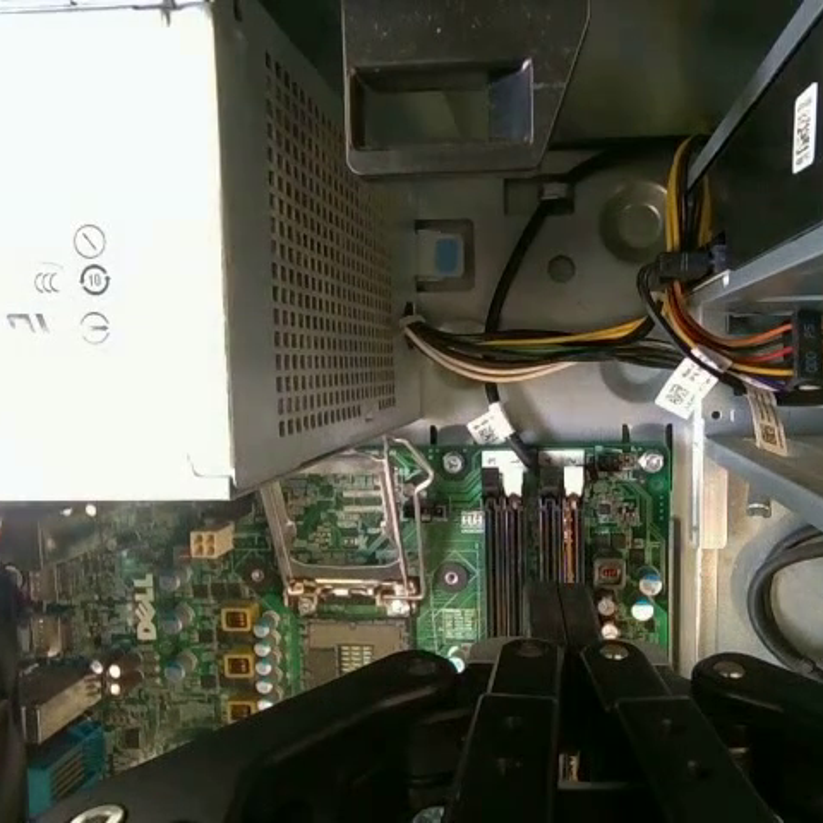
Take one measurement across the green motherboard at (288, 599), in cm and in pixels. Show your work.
Real size ≈ 24.2 cm
Opposite edges: (56, 650), (670, 518)
Apparent size = sqrt((670 - 56)^2 + (650 - 518)^2) = 628 px
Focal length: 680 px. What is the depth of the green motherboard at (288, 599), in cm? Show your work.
Distance = focal length * real size / apparent size = 680 * 24.2 / 628 = 26.2 cm
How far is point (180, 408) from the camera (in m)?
0.107
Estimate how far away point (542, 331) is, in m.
0.247
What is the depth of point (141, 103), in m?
0.104
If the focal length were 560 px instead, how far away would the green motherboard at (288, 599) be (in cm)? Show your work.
Distance = focal length * real size / apparent size = 560 * 24.2 / 628 = 21.6 cm
